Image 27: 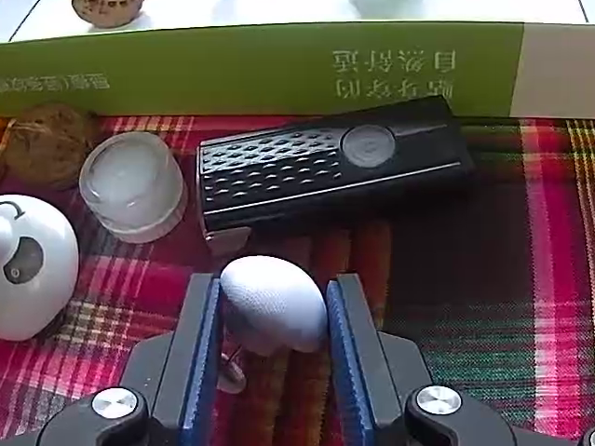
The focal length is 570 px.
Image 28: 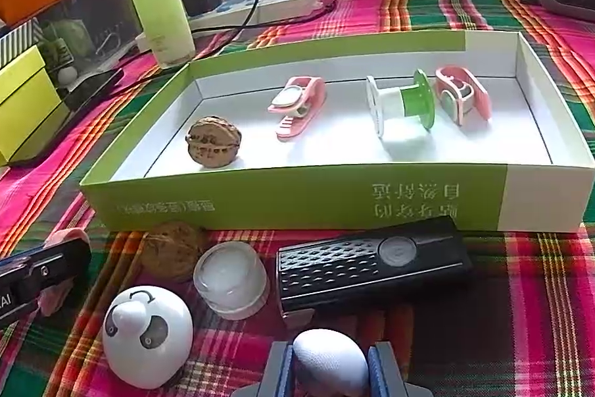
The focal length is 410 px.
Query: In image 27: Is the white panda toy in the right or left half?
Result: left
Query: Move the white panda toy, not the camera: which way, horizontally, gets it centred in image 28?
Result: right
